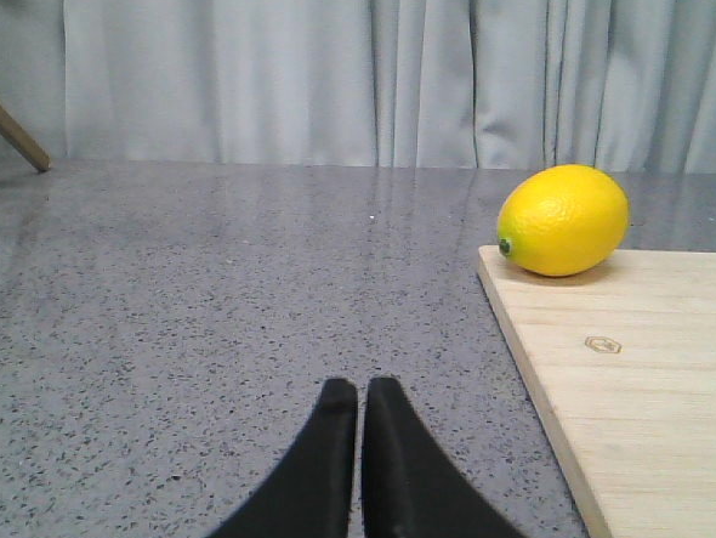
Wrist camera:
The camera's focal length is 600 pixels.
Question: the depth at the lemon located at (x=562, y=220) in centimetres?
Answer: 34.5 cm

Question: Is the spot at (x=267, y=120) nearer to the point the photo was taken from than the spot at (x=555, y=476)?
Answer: no

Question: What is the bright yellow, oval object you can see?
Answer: It is a lemon, possibly an artificial one.

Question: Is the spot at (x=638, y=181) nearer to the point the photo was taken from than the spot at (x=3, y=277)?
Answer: no

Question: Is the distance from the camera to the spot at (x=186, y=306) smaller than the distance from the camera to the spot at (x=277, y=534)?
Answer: no

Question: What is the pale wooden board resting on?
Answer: The wooden board is resting on a grey speckled tabletop.

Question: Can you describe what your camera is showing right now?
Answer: I see a grey speckled tabletop with a yellow lemon at the far left corner of a pale wooden board on the right, a brown object partly in view at the far left, light grey curtains behind, and my dark gripper fingers at the bottom.

